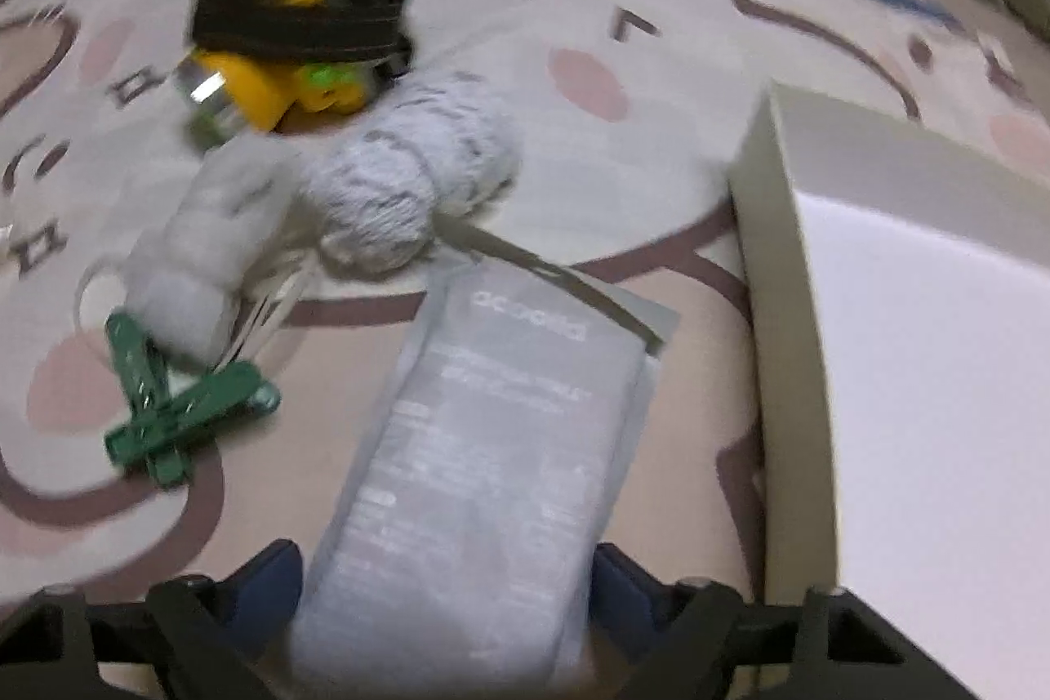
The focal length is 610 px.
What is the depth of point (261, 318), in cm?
18.7
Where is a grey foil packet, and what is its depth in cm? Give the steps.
Pixel: (486, 465)
Edge pixels: (358, 455), (600, 534)
Apparent size = √((600 - 358)² + (534 - 455)²) = 255 px
True size ≈ 5.7 cm
Depth = focal length × true size / apparent size = 610 × 5.7 / 255 = 13.6 cm
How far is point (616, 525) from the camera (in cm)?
16.4
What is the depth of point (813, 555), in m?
0.125
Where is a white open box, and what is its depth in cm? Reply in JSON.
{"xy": [927, 359], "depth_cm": 18.2}
